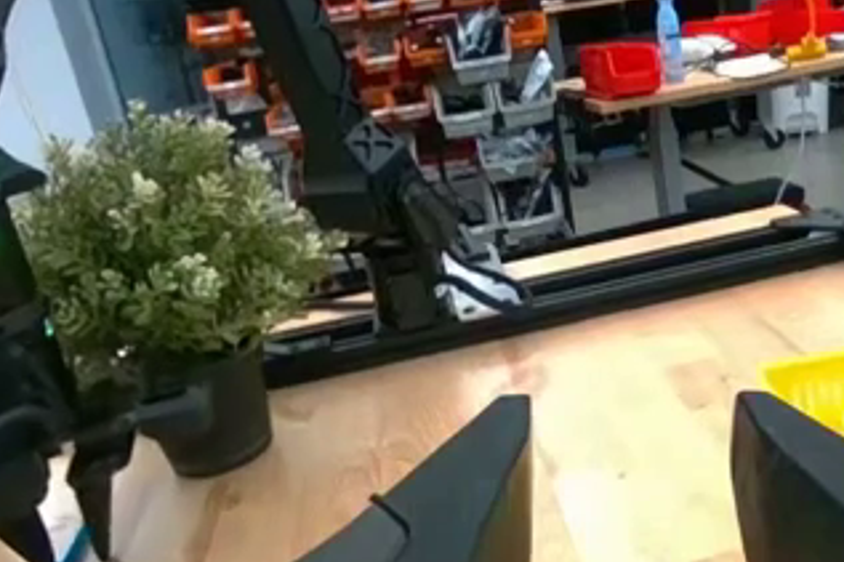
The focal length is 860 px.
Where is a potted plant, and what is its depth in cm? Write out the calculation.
Location: (179, 254)
Opposite edges: (46, 155), (260, 351)
Size in the image = sqrt((260 - 46)**2 + (351 - 155)**2) = 290 px
Real size ~ 16.0 cm
Distance from the camera = focal length * real size / size in the image = 860 * 16.0 / 290 = 47.4 cm
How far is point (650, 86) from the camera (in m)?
2.368
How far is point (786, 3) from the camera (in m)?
2.558
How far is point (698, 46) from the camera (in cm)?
251.6
